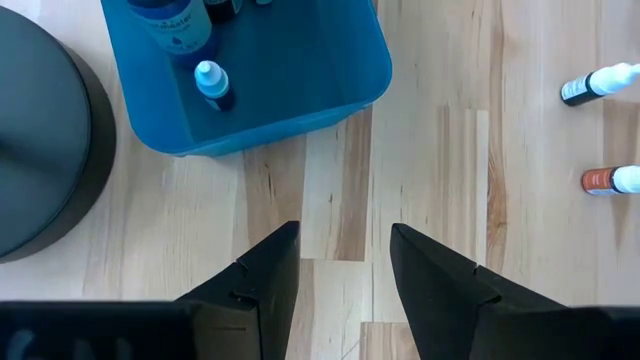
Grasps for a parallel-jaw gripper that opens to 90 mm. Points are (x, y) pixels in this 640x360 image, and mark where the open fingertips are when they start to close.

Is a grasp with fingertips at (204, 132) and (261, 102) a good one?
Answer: No

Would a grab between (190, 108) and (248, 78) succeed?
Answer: Yes

